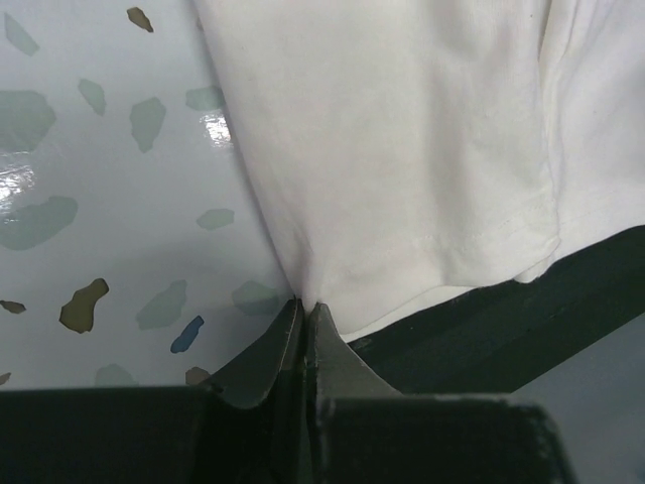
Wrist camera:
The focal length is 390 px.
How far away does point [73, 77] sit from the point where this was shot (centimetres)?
9.3 centimetres or so.
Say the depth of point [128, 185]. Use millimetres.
It's about 108 millimetres away.
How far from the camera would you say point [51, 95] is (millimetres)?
Looks like 93 millimetres.
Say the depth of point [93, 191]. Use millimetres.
That's 105 millimetres.
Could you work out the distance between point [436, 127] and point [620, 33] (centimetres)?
Around 9.5 centimetres.
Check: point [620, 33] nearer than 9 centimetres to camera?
no
